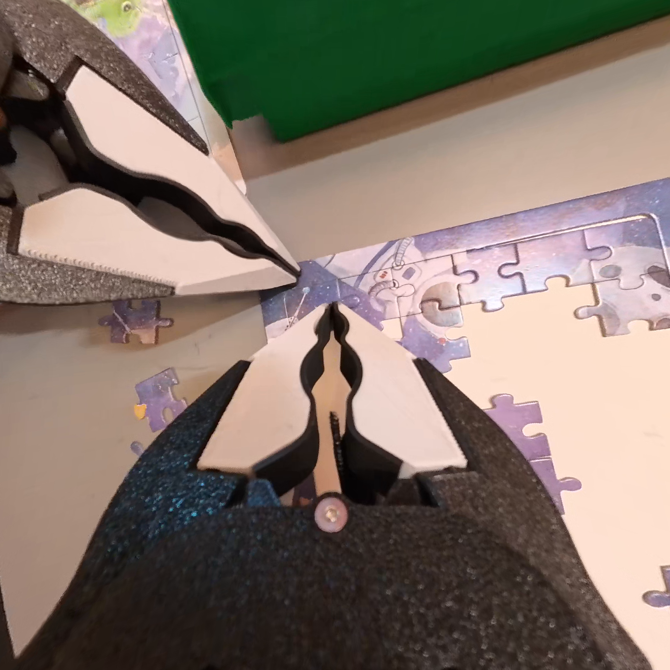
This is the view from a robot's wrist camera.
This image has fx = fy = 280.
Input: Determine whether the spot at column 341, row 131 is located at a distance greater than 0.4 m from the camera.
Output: no
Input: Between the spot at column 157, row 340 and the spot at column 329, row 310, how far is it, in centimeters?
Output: 11.8
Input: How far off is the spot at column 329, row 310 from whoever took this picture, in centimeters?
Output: 13.0
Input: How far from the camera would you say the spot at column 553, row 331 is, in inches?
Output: 5.6
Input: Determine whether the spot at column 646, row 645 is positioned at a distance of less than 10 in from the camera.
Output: yes
